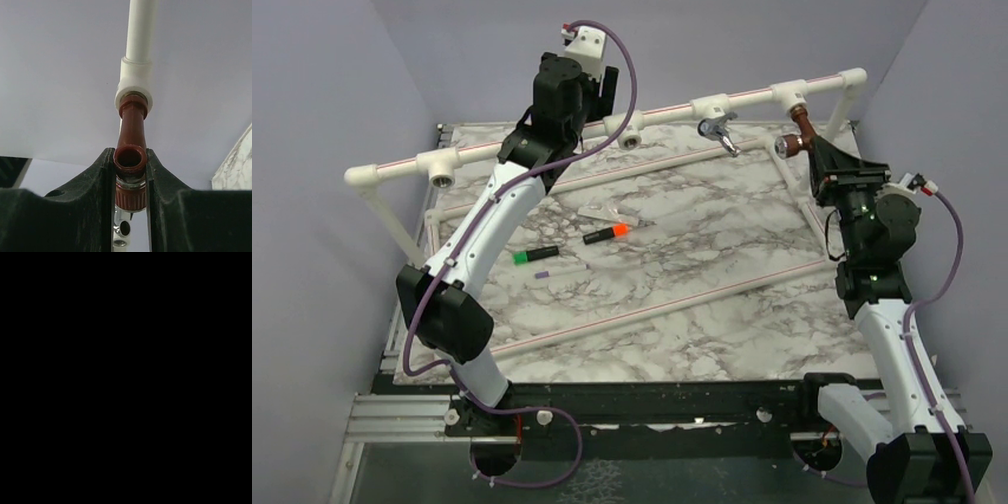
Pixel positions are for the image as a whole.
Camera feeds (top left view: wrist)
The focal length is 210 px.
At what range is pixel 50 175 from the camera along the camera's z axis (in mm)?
1032

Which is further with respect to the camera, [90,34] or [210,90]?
[210,90]

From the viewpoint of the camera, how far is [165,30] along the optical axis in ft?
1.62

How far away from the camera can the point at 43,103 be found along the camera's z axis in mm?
742

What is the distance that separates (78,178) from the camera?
0.307ft

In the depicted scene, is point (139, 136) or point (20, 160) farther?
point (20, 160)

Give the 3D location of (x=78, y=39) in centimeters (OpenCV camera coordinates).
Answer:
(-12.2, -22.2, 53.5)

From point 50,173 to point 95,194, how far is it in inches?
41.08

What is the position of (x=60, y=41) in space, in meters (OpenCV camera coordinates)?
(-0.172, -0.221, 0.546)

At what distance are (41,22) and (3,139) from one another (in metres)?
0.66

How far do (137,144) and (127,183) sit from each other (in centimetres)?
2.6

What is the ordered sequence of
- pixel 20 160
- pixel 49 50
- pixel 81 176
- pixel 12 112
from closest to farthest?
pixel 81 176
pixel 49 50
pixel 12 112
pixel 20 160

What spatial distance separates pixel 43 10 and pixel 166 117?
0.48 meters

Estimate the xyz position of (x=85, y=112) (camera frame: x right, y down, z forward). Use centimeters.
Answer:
(-14.5, -5.0, 74.7)

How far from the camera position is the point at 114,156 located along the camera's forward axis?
13.0cm

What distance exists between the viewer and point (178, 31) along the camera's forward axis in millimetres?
490

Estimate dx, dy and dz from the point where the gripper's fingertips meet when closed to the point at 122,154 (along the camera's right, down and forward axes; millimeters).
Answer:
(-6, -3, -16)

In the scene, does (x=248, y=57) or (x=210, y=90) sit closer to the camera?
(x=248, y=57)

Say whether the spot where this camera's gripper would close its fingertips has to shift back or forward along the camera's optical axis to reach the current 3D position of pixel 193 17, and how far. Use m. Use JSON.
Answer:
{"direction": "forward", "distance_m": 0.310}

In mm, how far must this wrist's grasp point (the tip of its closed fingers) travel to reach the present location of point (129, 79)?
85

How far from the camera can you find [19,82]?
0.68m

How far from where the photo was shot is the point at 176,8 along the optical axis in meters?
0.45

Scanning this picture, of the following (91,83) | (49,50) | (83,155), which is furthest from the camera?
(83,155)

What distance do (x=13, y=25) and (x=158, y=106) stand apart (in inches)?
18.19

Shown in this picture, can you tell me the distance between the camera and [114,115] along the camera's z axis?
0.74m

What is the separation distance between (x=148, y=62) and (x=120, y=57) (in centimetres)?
37.5

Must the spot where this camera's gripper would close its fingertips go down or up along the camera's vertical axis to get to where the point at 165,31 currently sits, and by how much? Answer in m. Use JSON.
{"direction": "up", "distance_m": 0.251}
